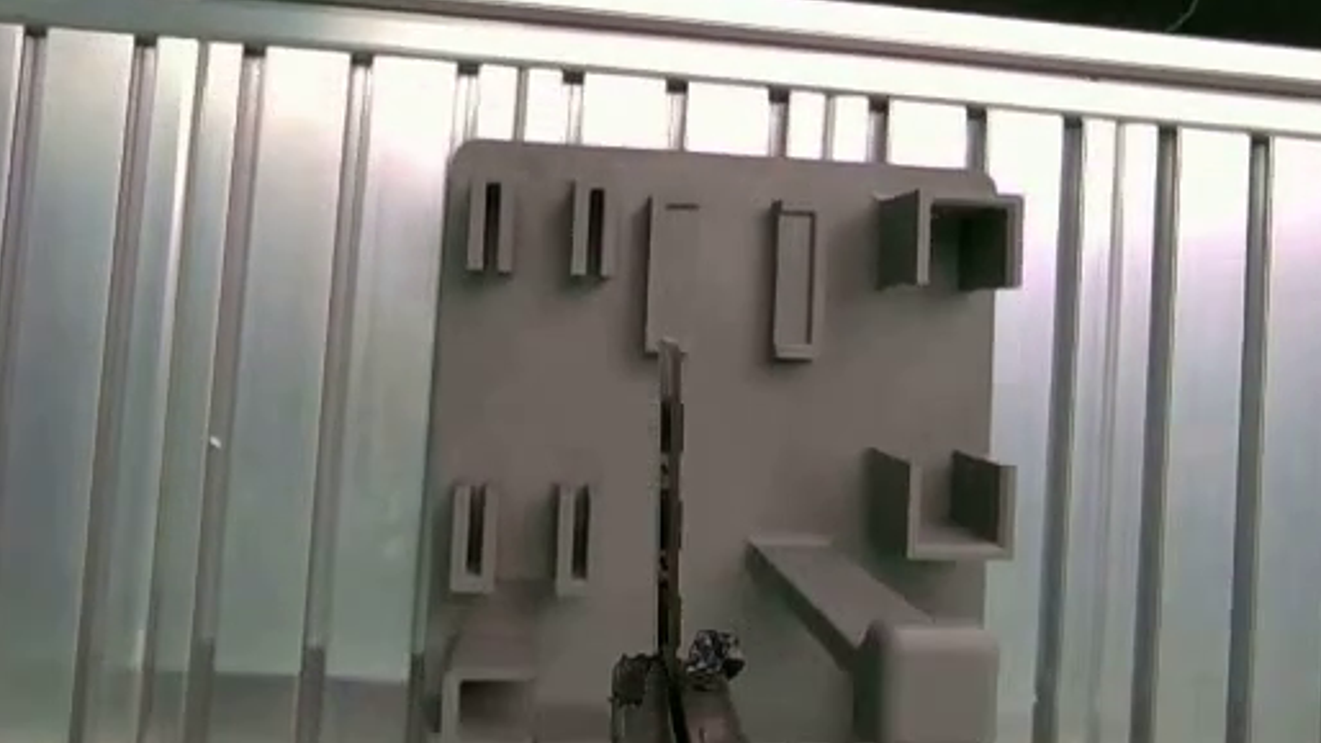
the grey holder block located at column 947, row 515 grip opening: 4.9 cm
